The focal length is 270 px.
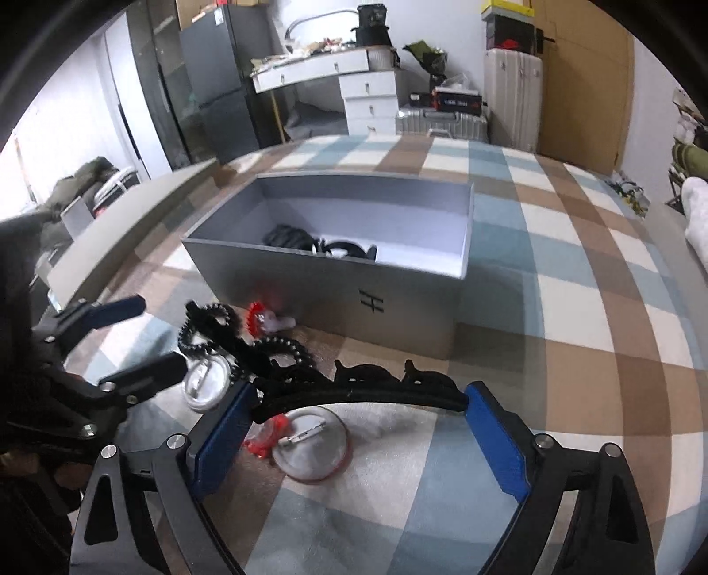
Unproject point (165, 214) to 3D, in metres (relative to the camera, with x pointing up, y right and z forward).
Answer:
(0.139, -0.293, 0.313)

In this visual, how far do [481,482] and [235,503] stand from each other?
0.127 metres

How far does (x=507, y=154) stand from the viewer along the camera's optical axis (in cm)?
37.2

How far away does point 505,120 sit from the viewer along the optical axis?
1072 mm

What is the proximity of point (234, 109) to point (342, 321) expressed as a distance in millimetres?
2129

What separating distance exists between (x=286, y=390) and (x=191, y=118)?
268.1cm

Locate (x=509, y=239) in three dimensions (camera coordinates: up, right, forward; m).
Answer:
(0.062, 0.134, 0.217)

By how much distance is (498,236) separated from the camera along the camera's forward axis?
8.71 inches

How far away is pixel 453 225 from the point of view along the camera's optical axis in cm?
18.6

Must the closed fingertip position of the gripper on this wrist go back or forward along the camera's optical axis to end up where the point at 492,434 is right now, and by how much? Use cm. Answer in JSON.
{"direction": "back", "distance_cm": 4.8}

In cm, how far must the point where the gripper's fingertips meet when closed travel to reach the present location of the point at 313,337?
5.6

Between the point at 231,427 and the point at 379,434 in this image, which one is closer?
the point at 231,427

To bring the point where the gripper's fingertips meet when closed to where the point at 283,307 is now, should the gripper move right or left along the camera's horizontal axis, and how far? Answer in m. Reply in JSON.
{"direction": "left", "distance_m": 0.051}

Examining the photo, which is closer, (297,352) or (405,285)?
(405,285)

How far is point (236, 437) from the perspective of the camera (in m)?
0.085

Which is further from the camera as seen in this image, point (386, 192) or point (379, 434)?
point (386, 192)

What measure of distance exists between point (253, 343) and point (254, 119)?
2047mm

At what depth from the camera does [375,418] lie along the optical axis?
0.134 metres

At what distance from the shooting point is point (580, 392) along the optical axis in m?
0.121

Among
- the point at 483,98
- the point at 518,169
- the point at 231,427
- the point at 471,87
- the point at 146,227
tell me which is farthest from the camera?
the point at 471,87

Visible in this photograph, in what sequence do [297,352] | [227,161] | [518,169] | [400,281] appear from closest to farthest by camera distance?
[400,281], [297,352], [518,169], [227,161]

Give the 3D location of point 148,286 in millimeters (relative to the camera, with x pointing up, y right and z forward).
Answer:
(23, -239, 237)

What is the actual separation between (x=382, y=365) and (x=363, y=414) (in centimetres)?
3.1

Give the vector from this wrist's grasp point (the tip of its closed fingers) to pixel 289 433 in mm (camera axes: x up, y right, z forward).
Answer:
(-30, -40, 0)

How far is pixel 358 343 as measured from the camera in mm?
167

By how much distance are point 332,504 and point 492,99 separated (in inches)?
66.61

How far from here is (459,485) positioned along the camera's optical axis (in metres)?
0.105
